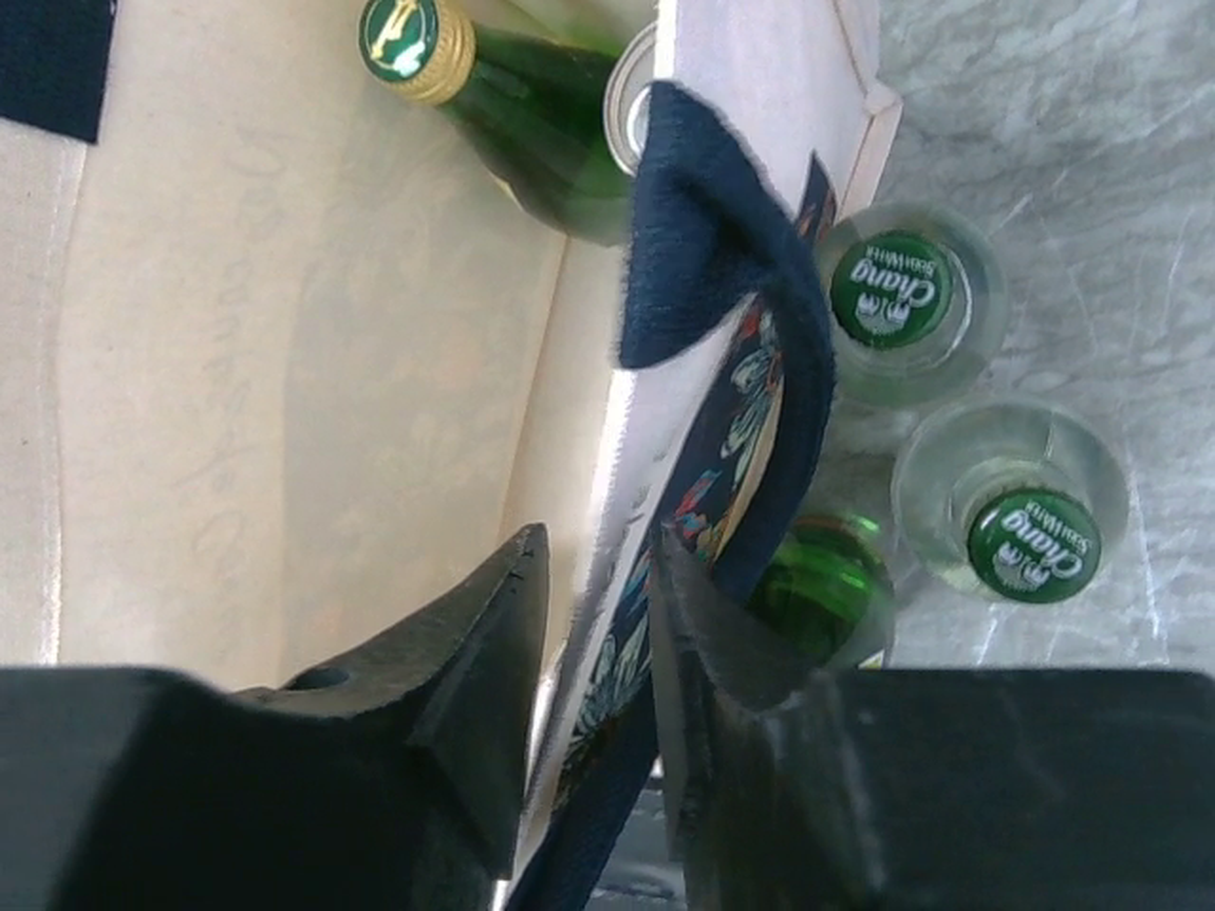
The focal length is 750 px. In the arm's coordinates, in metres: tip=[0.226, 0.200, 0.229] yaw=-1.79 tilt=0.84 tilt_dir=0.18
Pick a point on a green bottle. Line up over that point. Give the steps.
Green bottle: at (524, 95)
Where the gripper would land: (800, 440)
Offset right in the image ≈ -0.059 m
Offset up in the image ≈ 0.116 m
Image right, in the arm's axes = (cos(yaw), sin(yaw)) = (cos(-1.79), sin(-1.79)) = (-0.217, -0.976)
Image up, in the arm's axes = (-sin(yaw), cos(yaw)) = (0.976, -0.217)
Move = offset right * image right + offset up * image up = -0.059 * (-0.217, -0.976) + 0.116 * (0.976, -0.217) = (0.126, 0.032) m
New position = tip + move = (0.226, 0.200) + (0.126, 0.032) = (0.352, 0.232) m
Length of the move = sqrt(0.126^2 + 0.032^2) = 0.130 m
Already lined up (within 0.02 m)? 0.130 >= 0.02, so no
